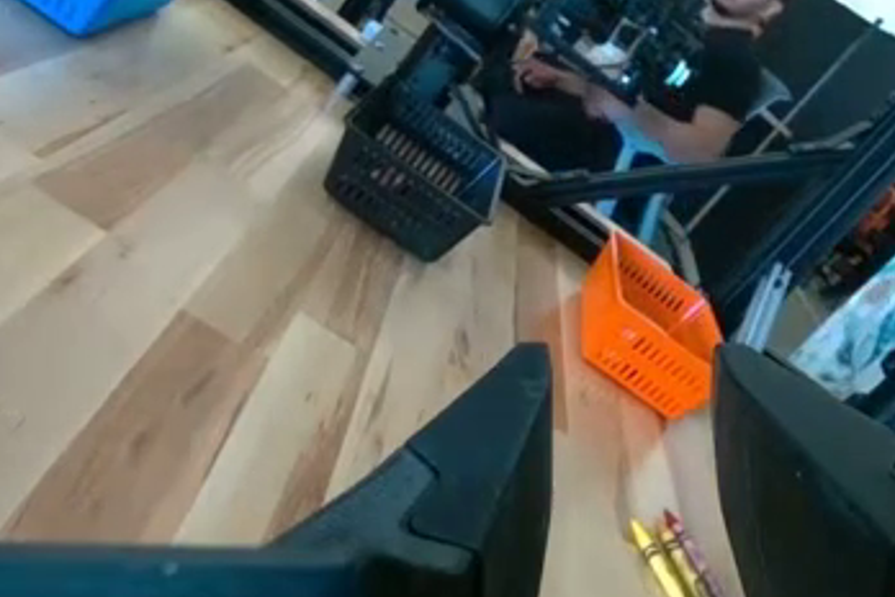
Prompt: Depth estimate for the yellow crayon located at <649, 546>, please.
Response: about 467 millimeters

Prompt: gripper pushed 200 millimeters where it points... still short of the black basket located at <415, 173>?
Response: yep

Prompt: in the cam frame, jaws up or down toward the yellow crayon located at <649, 546>
Response: down

Prompt: left or right to line up w/ the yellow crayon located at <649, 546>?
Response: right

Prompt: If I wanted my jaws lined up with the black basket, how far would I slide sideways?
Response: 108 millimeters left

